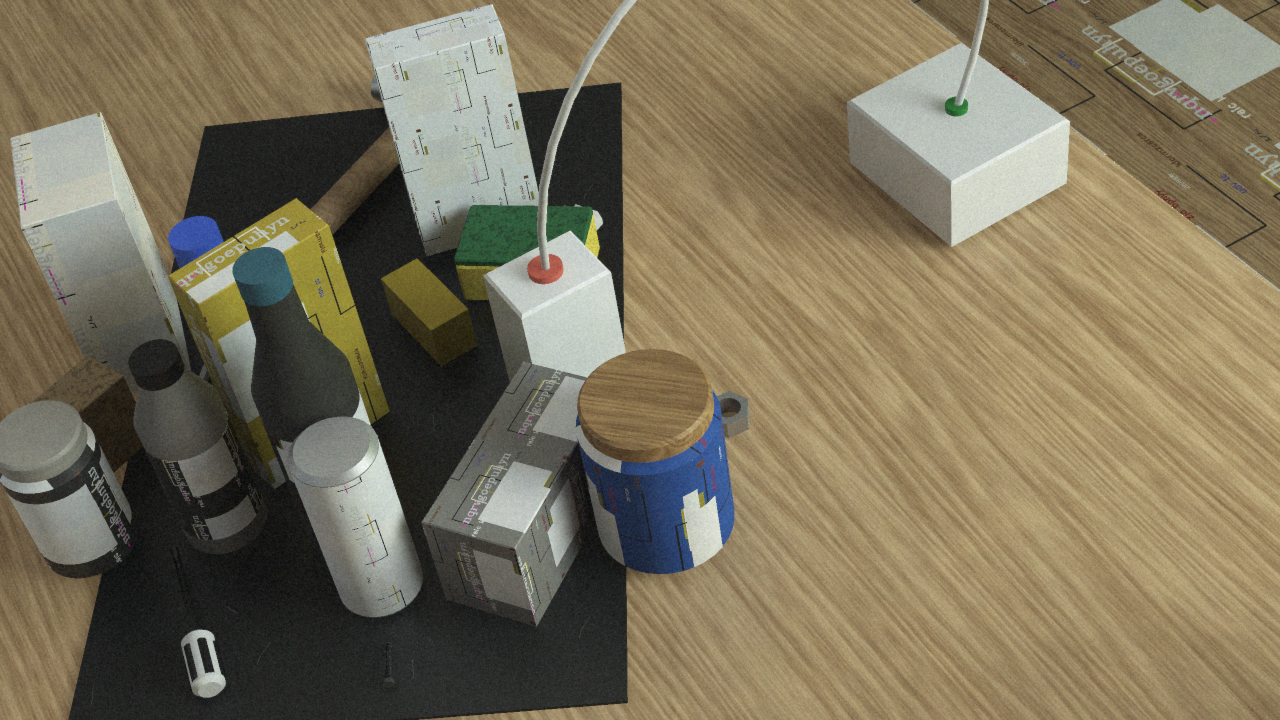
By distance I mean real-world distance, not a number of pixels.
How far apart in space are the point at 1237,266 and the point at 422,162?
56.3 centimetres

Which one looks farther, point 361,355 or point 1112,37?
point 1112,37

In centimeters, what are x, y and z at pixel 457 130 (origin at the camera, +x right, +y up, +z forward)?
(-12.7, 15.9, 130.9)

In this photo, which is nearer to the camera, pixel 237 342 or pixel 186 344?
pixel 237 342

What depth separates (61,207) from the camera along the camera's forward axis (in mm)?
1205

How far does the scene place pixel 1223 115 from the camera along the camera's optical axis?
7.735 ft

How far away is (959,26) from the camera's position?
254.6 cm

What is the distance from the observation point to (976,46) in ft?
4.225

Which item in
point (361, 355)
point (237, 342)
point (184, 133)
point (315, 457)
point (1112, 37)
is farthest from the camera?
point (1112, 37)

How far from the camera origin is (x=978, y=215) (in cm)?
131.2

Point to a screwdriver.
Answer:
[199,647]

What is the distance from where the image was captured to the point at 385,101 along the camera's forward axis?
127.5 centimetres

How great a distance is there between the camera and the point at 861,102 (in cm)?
134.5

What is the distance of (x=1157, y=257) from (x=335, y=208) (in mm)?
591

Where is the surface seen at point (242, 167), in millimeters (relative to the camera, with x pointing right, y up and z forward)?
(-312, 151, 1478)

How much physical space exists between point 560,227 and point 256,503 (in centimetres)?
28.9

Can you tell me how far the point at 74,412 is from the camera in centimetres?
115.4

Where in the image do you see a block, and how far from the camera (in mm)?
[429, 312], 1287 mm

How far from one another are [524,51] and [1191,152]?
109.6cm
